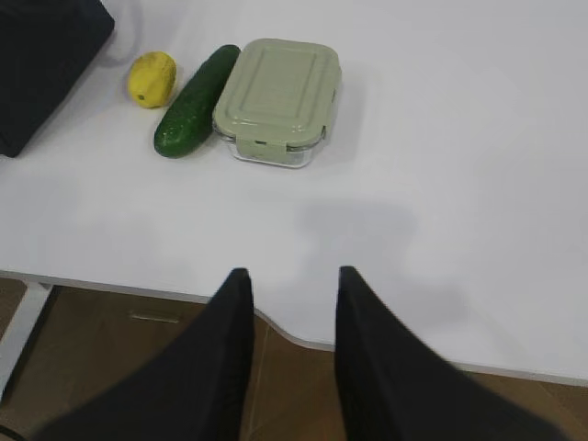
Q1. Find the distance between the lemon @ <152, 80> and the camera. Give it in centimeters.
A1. Around 46.6 centimeters.

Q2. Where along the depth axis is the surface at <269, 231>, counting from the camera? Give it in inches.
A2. Around 15.8 inches.

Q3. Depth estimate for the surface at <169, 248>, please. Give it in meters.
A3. Around 0.394 meters.

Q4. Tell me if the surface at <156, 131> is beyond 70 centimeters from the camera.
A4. No.

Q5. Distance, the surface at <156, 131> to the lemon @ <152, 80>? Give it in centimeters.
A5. Around 6.7 centimeters.

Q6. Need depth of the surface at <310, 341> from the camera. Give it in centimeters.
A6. Around 34.5 centimeters.

